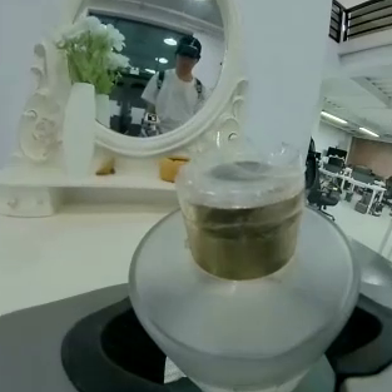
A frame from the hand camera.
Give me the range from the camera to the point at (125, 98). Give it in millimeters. 551 millimeters
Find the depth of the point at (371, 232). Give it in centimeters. 238.4 centimeters
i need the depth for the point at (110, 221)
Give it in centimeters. 44.7 centimeters
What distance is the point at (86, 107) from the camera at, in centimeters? 37.6 centimeters
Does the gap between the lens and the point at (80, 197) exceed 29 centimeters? Yes
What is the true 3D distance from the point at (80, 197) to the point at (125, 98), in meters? 0.319 meters
